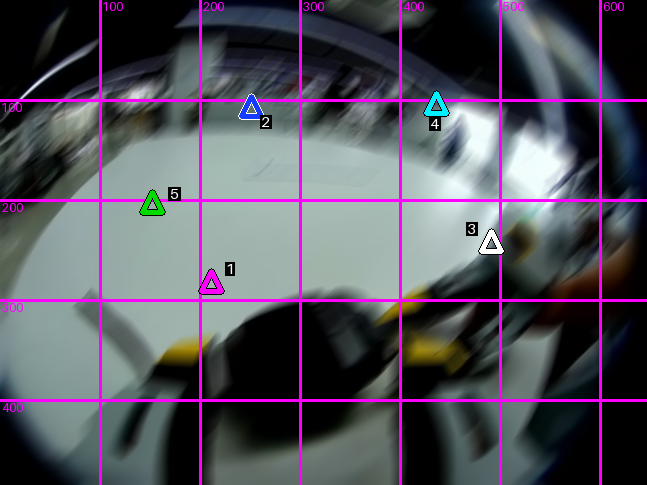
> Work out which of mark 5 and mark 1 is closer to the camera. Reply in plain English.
Mark 1 is in front.
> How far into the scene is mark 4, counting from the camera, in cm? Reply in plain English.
It's roughly 463.5 cm from the lens.
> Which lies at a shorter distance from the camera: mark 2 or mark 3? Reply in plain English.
Going with mark 3.
